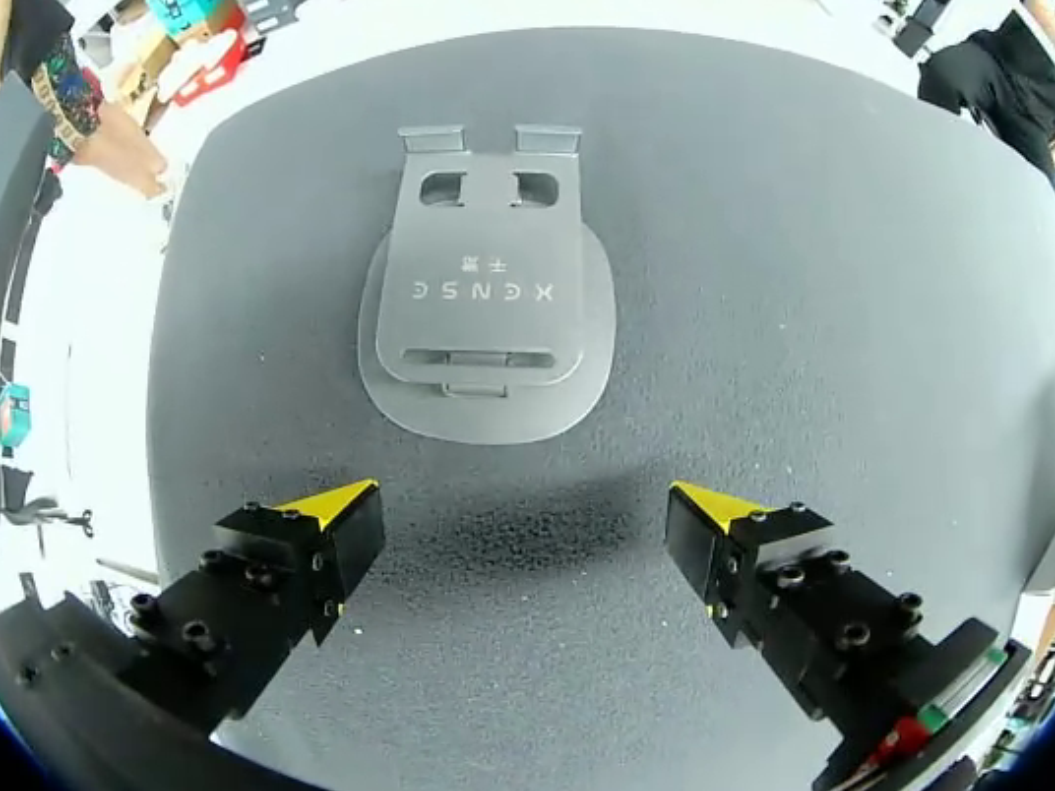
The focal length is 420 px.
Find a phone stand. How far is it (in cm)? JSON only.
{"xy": [483, 300], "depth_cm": 11.6}
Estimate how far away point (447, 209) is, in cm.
12.4
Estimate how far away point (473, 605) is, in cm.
11.0
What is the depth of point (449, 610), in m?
0.109
